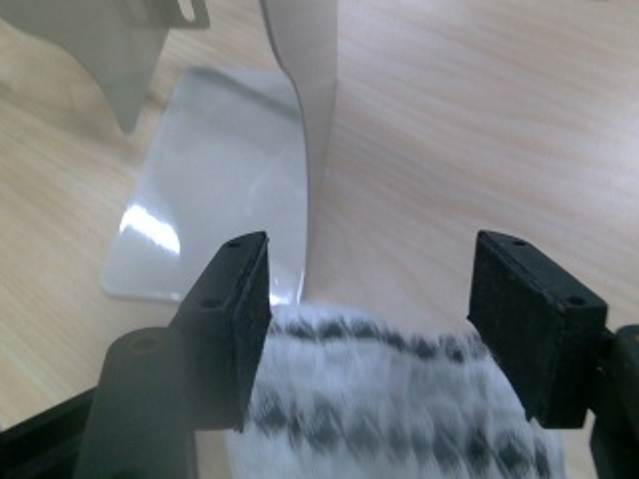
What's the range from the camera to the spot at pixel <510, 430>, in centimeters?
13.7 centimetres

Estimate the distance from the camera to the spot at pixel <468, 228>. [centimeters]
18.7 centimetres

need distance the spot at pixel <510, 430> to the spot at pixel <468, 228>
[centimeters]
8.3 centimetres

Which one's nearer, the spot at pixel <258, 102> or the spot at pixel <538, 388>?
the spot at pixel <538, 388>

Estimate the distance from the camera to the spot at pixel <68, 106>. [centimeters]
22.9 centimetres

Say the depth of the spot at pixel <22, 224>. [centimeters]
19.3 centimetres

